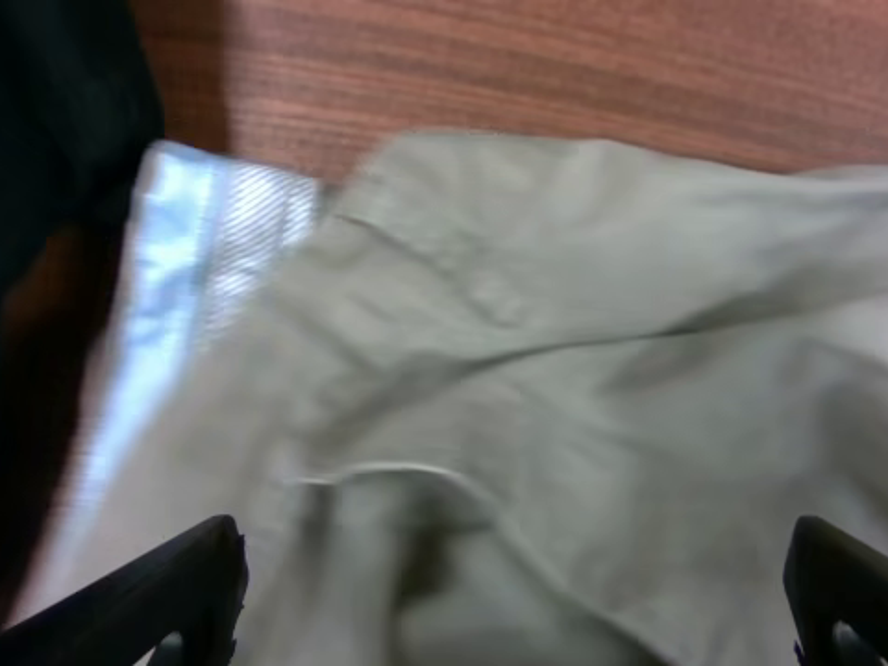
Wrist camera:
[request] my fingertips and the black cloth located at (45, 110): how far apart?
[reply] 14.3 cm.
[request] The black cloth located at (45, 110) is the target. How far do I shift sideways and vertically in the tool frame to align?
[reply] Left by 10.8 cm; up by 5.9 cm.
